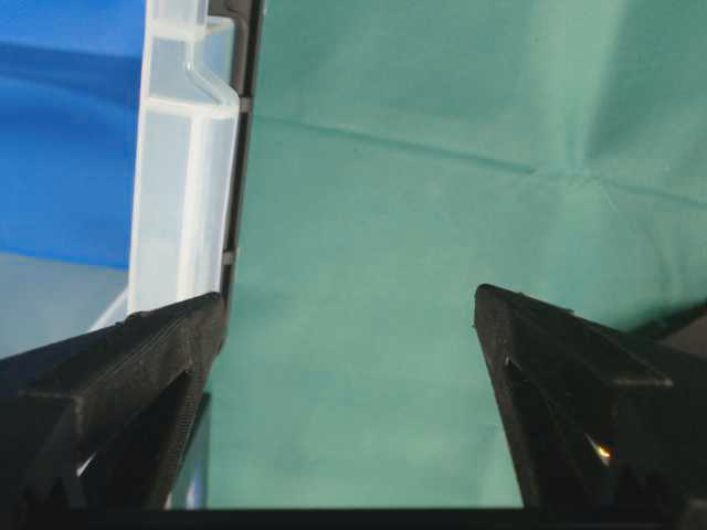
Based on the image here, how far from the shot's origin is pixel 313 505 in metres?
0.449

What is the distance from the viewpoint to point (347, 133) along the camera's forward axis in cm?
37.0

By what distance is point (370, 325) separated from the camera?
407mm

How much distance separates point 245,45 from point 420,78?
0.418 feet

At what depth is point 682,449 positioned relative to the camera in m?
0.079

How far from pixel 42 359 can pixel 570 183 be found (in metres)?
0.317

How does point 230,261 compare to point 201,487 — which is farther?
point 201,487

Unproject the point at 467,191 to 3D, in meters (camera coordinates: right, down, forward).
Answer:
(0.063, -0.044, 0.379)

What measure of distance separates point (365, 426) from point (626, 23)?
0.260 meters

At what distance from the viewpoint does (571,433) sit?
0.406 ft

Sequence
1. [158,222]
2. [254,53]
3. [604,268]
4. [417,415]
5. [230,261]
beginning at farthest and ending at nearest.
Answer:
[417,415]
[604,268]
[230,261]
[254,53]
[158,222]

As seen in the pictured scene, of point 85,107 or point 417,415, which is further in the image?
point 417,415

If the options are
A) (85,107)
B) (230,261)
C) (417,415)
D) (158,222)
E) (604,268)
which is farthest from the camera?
(417,415)

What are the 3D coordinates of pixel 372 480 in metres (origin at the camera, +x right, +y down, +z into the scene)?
(0.014, 0.127, 0.441)

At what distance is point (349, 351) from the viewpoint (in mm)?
413

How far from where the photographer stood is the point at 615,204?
378mm

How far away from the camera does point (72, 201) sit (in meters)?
0.355

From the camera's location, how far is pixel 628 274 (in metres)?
0.391

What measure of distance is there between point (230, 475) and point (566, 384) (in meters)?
0.365

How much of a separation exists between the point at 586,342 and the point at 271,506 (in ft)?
1.222

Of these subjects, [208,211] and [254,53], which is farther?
[254,53]

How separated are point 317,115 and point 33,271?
16.2 centimetres

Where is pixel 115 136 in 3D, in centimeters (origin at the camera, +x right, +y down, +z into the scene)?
(-11.2, -6.6, 34.3)
